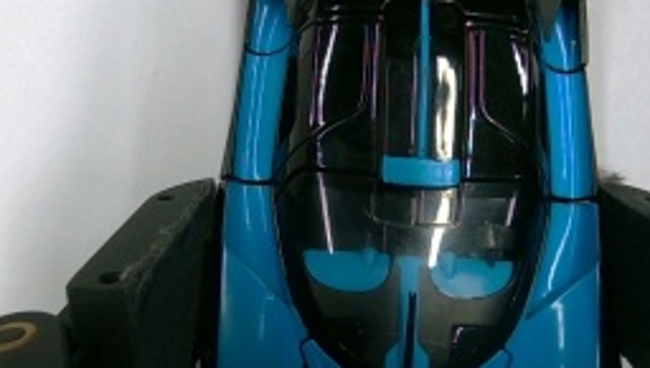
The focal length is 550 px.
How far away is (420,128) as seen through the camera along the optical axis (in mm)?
73

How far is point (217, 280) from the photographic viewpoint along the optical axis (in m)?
0.08

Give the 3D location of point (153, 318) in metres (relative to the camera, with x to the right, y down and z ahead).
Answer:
(-0.021, 0.016, 0.069)

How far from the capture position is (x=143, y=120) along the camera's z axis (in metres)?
0.12

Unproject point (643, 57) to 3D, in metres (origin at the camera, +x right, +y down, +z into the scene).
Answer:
(0.073, -0.029, 0.121)

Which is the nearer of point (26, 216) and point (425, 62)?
point (425, 62)

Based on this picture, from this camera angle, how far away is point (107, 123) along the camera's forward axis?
0.12 m

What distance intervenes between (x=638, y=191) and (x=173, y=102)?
9.4 cm

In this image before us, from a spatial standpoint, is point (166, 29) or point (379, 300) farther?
point (166, 29)

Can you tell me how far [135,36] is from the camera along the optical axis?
0.422 ft

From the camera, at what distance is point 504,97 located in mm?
77

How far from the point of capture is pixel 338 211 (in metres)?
0.09

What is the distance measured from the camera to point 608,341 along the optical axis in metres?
0.07

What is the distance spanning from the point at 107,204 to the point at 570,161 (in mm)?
91

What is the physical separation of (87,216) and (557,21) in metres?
0.10

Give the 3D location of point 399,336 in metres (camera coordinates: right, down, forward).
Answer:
(0.012, 0.024, 0.086)

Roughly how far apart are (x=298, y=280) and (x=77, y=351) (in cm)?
2.9

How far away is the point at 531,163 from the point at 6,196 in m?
0.11

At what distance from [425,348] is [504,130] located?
0.117ft

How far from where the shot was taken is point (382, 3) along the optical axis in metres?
0.08
